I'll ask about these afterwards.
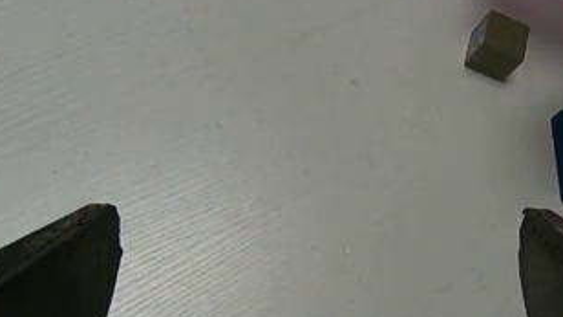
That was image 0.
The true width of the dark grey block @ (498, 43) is 4 cm.
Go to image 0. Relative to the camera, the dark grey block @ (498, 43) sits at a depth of 45 cm.
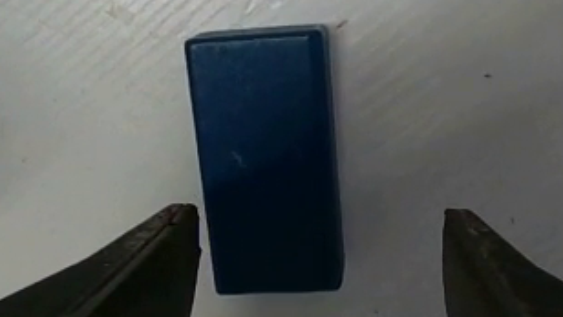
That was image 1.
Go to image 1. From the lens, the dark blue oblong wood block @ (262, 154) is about 16 cm away.
